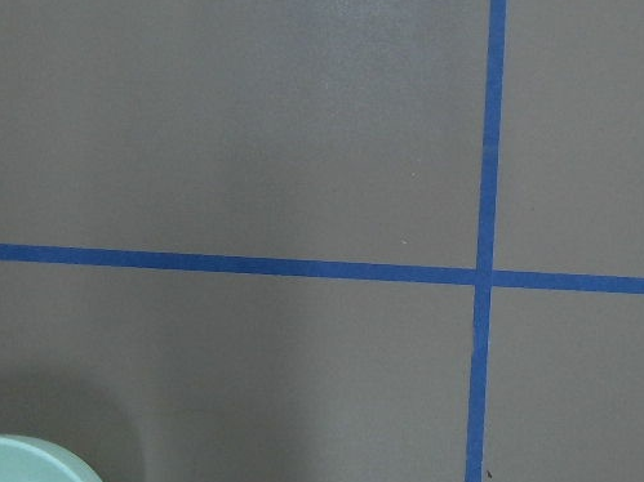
1. What's the camera depth reading for pixel (545, 96) in centimeters?
Seen from the camera, pixel (545, 96) lies at a depth of 37.4 centimetres.
2. What's the camera depth reading for pixel (266, 36) in centimeters?
Seen from the camera, pixel (266, 36) lies at a depth of 38.1 centimetres.
3. What's the camera depth reading for pixel (461, 300) in centimeters?
Seen from the camera, pixel (461, 300) lies at a depth of 36.8 centimetres.
4. What's the camera depth reading for pixel (84, 291) in centimeters?
Seen from the camera, pixel (84, 291) lies at a depth of 37.5 centimetres.
5. What's the camera depth reading for pixel (533, 190) in centimeters?
Seen from the camera, pixel (533, 190) lies at a depth of 37.1 centimetres.
6. What's the camera depth reading for pixel (578, 438) in centimeters?
Seen from the camera, pixel (578, 438) lies at a depth of 36.1 centimetres.
7. Tell me the distance between the camera and pixel (568, 195). Report lengths in centimeters.
In this image, the depth of pixel (568, 195) is roughly 37.0 centimetres.
8. I'd like to know the distance between pixel (568, 195) and pixel (533, 190). Report lengths in centimeters.
The Euclidean distance from pixel (568, 195) to pixel (533, 190) measures 2.2 centimetres.
